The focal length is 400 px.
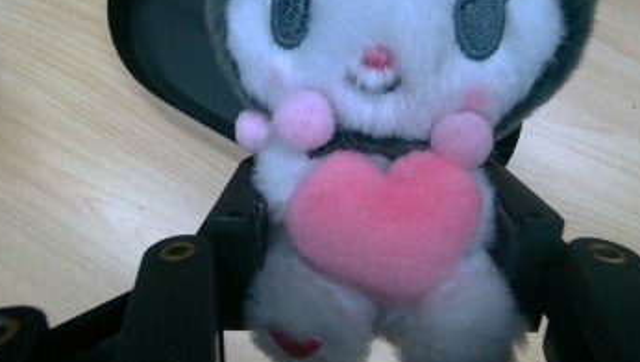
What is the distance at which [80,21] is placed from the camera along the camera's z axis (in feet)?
1.017

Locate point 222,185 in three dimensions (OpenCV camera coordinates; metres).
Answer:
(-0.070, 0.003, 0.296)

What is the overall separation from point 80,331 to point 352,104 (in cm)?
6.0

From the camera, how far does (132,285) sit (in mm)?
300

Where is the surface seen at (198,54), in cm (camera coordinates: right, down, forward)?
(-9.0, -9.5, 29.9)

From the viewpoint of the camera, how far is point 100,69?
12.10 inches

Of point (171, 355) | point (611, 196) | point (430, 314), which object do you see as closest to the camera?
point (171, 355)

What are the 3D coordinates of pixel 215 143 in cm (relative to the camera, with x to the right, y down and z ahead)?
(-7.7, -2.8, 29.8)

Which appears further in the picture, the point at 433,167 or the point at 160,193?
the point at 160,193

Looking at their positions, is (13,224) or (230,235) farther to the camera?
(13,224)

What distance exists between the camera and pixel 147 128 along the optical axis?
0.303m

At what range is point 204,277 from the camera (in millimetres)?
64

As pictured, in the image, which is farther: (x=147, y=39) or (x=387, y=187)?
(x=147, y=39)

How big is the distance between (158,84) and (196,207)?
0.097 meters

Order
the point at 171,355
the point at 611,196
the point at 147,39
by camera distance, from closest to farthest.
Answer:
1. the point at 171,355
2. the point at 611,196
3. the point at 147,39

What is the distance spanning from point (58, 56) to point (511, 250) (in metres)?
0.351

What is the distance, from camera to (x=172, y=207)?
29.9 cm

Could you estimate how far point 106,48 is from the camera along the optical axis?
308mm

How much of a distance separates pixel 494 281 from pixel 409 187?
0.081ft

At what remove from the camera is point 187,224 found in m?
0.298

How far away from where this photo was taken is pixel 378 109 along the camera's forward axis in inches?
2.97

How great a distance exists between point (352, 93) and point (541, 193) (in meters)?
0.253

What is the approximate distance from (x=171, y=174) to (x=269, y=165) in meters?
0.235
